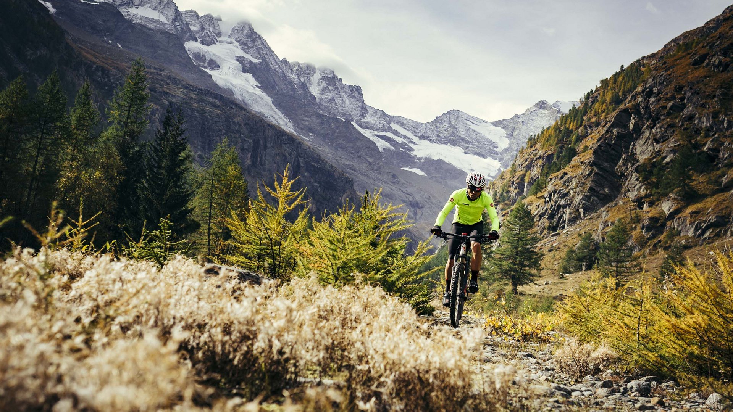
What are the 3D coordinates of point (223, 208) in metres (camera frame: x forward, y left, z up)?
(35.66, 14.07, -0.21)

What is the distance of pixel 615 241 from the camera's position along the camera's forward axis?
51531 mm

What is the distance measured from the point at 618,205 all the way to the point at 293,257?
8809cm

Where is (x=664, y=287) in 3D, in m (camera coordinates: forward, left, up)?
(6.78, -5.57, -1.52)

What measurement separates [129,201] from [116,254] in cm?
2631

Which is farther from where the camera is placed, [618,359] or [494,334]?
[494,334]

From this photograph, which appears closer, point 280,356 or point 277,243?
point 280,356

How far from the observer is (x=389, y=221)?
995 cm

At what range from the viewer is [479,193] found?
28.1ft

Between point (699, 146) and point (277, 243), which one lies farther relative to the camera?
point (699, 146)

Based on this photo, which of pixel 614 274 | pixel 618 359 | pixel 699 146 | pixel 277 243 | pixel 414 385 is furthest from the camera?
pixel 699 146

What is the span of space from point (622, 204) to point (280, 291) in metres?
90.8

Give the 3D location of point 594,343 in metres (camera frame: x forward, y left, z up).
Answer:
(7.28, -4.58, -2.77)

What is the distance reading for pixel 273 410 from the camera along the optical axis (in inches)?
112

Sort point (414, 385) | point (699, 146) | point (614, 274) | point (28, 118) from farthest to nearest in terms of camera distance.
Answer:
point (699, 146) > point (614, 274) > point (28, 118) > point (414, 385)

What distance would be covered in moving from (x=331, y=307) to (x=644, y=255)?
7015cm

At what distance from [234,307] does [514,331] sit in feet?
29.2

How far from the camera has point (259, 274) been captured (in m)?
8.62

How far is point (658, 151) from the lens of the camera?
3002 inches

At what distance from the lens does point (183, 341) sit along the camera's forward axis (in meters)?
3.23

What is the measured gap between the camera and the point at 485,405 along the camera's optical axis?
326cm

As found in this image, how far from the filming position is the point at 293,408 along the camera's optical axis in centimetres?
197

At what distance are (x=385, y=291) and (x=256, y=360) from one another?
527 centimetres
